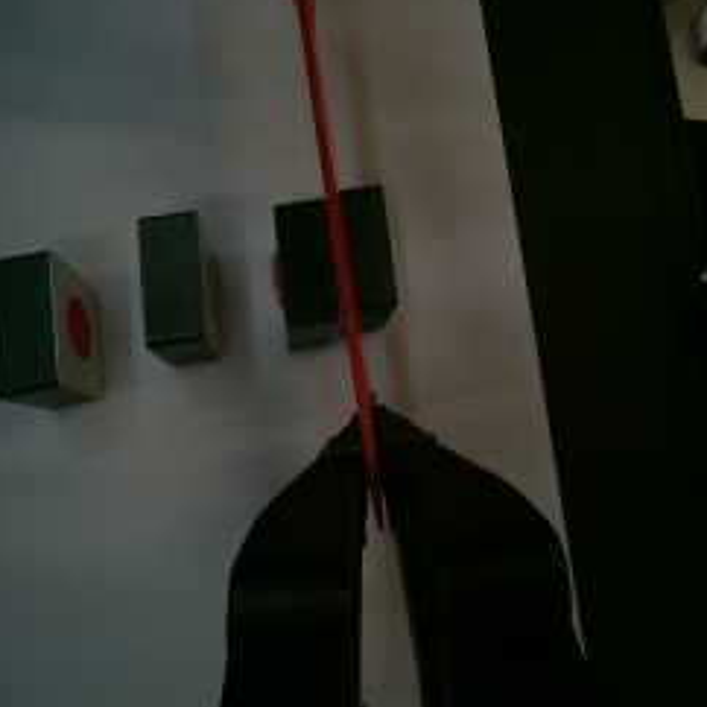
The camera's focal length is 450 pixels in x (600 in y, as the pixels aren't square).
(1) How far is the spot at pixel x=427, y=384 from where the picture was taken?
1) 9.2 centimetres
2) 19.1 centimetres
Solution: 2) 19.1 centimetres
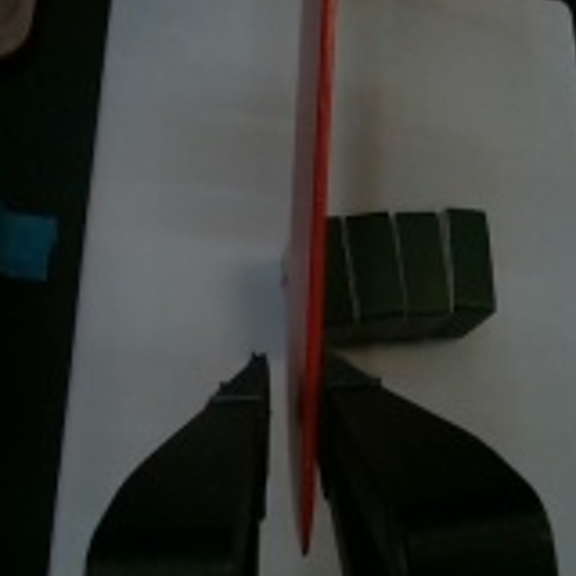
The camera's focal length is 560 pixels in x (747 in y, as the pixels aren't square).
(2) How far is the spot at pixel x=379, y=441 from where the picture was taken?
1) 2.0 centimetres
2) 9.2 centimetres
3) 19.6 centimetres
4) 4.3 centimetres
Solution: 2) 9.2 centimetres
